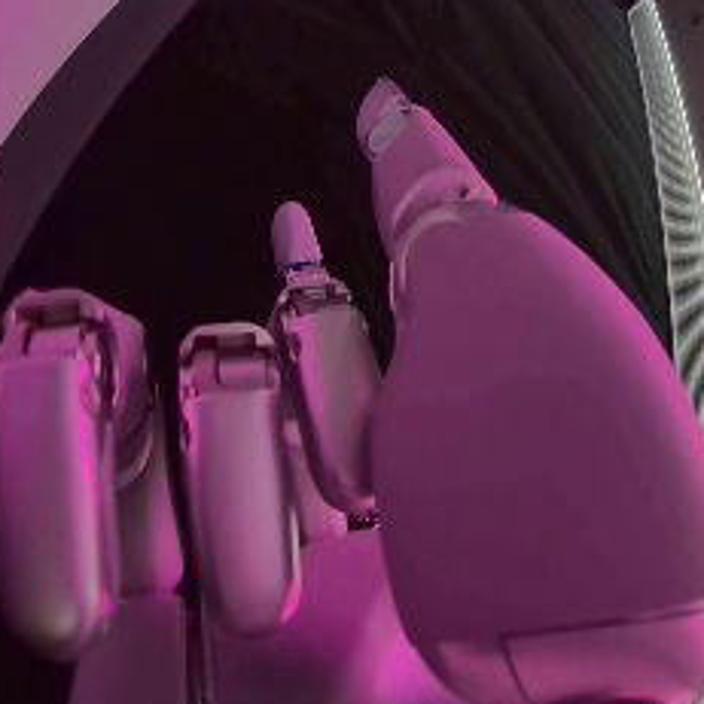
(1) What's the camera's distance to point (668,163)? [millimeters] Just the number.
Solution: 1515
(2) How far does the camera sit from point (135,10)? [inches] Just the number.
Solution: 10.6
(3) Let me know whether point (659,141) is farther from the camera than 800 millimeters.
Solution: Yes.
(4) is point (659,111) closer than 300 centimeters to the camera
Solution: Yes.
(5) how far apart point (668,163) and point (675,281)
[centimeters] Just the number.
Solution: 61.7
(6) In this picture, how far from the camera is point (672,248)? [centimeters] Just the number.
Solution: 135.9
